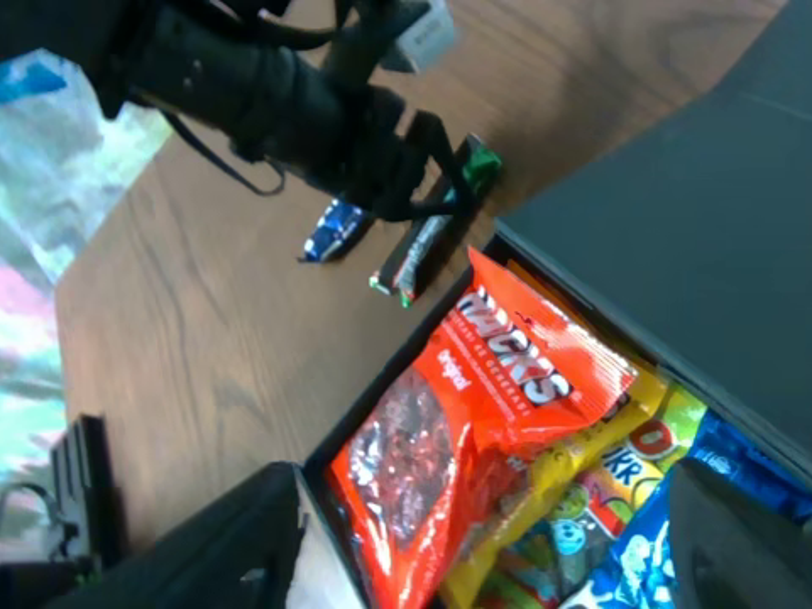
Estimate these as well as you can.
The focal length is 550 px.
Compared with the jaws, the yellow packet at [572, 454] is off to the right.
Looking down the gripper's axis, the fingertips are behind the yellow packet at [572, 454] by 13.9 centimeters.
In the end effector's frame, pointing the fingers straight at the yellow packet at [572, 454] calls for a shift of 4.6 centimeters right and 10.6 centimeters down.
